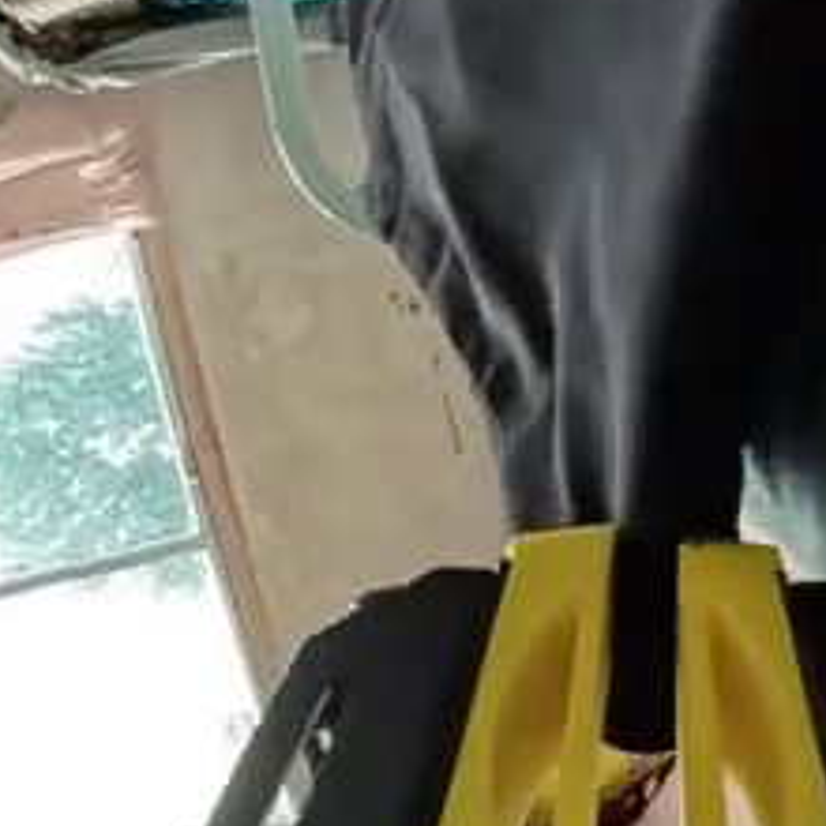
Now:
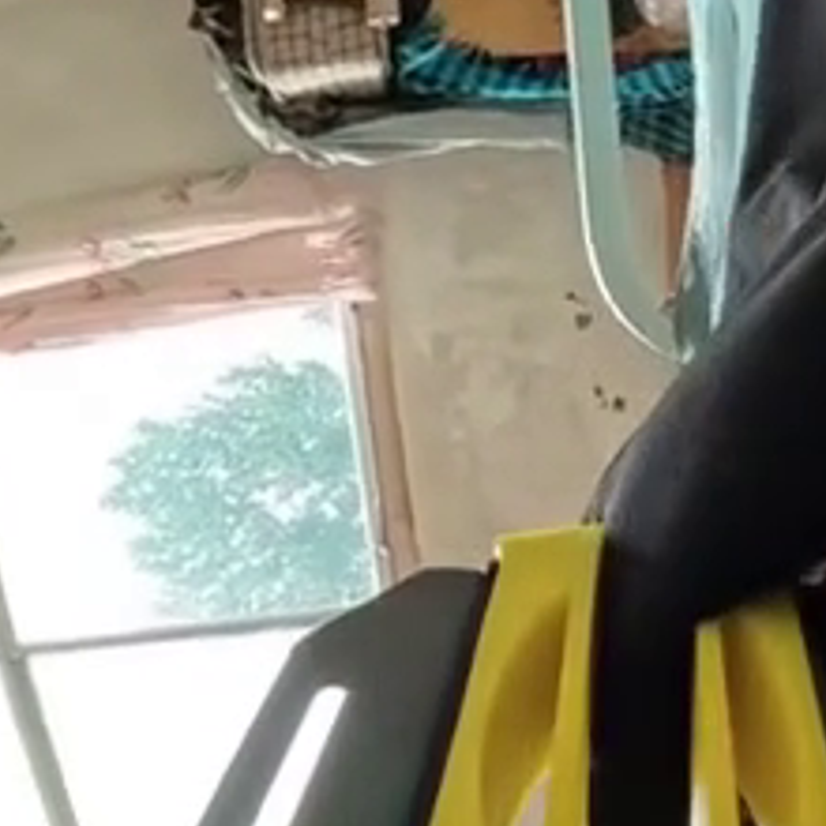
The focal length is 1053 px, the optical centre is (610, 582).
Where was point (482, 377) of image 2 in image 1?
[272, 291]
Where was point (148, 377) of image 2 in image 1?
out of view
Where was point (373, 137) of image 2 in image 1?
[131, 57]
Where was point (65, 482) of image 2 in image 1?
out of view
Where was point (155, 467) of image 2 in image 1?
out of view
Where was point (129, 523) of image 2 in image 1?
out of view
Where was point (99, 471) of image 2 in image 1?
out of view
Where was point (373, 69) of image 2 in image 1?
out of view
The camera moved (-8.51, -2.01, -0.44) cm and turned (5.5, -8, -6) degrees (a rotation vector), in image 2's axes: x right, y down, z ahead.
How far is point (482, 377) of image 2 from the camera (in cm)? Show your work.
Match in image 1: (272, 291)
Lens distortion: too large to triangulate
Estimated depth ≈ 256.3 cm
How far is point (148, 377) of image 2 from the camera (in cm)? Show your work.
Match in image 1: out of view, so can't triangulate
Estimated depth ≈ 263.8 cm
